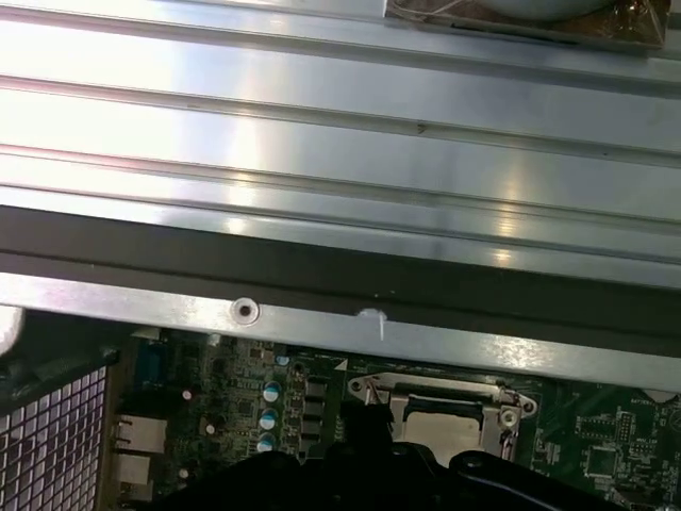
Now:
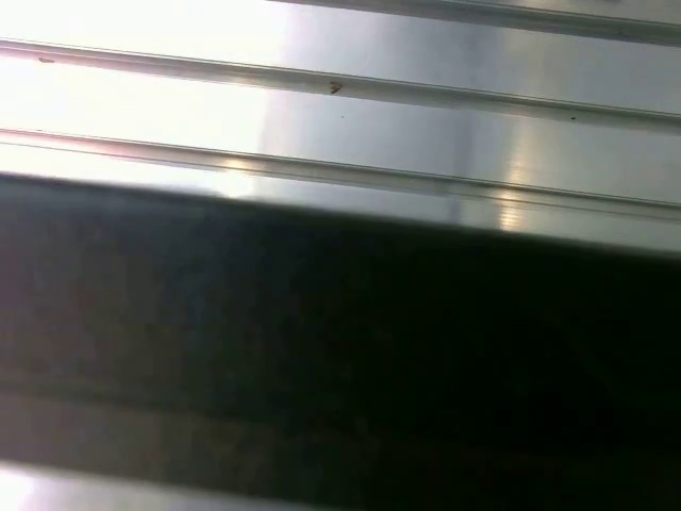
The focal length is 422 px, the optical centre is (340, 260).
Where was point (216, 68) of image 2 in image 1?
[331, 115]
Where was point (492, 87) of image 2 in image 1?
[544, 131]
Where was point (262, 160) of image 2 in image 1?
[367, 186]
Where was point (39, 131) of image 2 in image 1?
[193, 164]
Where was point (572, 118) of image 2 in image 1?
[606, 155]
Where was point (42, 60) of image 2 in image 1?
[195, 108]
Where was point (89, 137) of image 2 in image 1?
[232, 168]
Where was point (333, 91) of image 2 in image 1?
[422, 133]
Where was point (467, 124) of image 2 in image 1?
[525, 159]
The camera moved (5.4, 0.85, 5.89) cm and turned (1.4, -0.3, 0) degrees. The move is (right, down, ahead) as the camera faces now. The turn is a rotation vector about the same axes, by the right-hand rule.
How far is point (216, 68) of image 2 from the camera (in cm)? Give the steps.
Match in image 1: (331, 115)
Lens distortion: small
Without the rotation = (331, 115) rotated by (-1.4, 0.3, 0) degrees = (333, 126)
Parallax in x = 333 - 216 = 117 px
Pixels from centre = 333 - 340 = -7 px
Depth = (focal length * move right - pixels from centre * move ahead) / parallax = (422 * 5.4 - (-7) * 5.89) / 117 = (2278.8 - (-41.23)) / 117 = 2320.03 / 117 = 19.8 cm
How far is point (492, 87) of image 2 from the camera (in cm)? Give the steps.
Match in image 1: (544, 131)
Lens distortion: small
Without the rotation = (544, 131) rotated by (-1.4, 0.3, 0) degrees = (545, 142)
Parallax in y = 142 - 87 = 55 px
Pixels from centre = 142 - 260 = -118 px
Depth = (focal length * move down - pixels from centre * move ahead) / parallax = (422 * 0.85 - (-118) * 5.89) / 55 = (358.7 - (-695.02)) / 55 = 1053.72 / 55 = 19.2 cm
